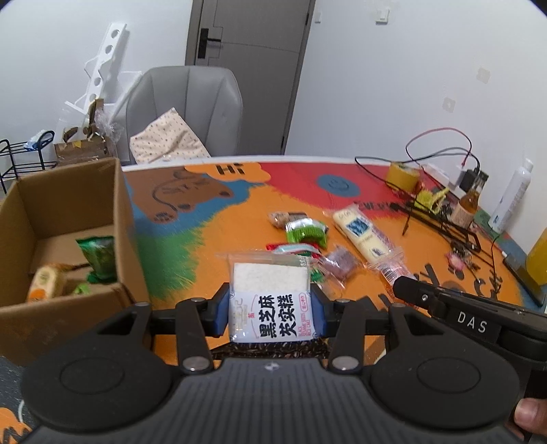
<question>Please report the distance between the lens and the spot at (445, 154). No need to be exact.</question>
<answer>0.76 m</answer>
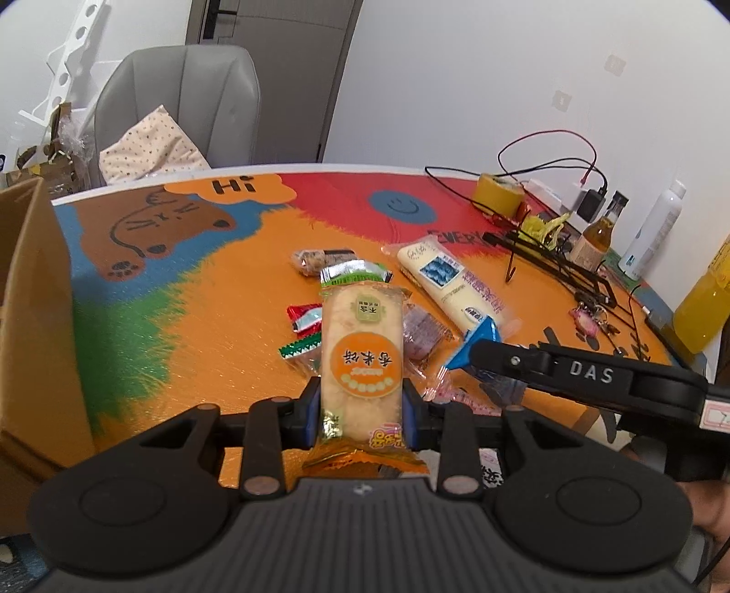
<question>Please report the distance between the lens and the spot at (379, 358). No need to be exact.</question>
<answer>0.14 m</answer>
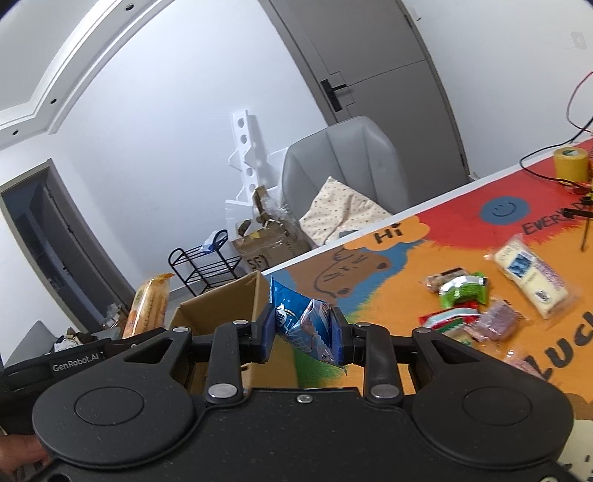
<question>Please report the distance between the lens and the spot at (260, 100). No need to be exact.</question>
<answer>1.73 m</answer>
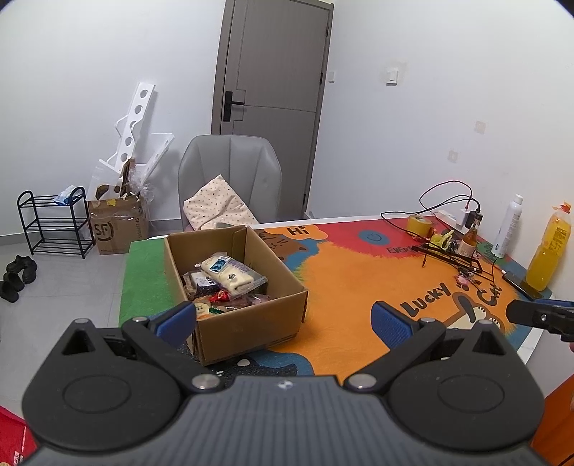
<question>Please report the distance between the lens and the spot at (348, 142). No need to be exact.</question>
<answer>1.77 m</answer>
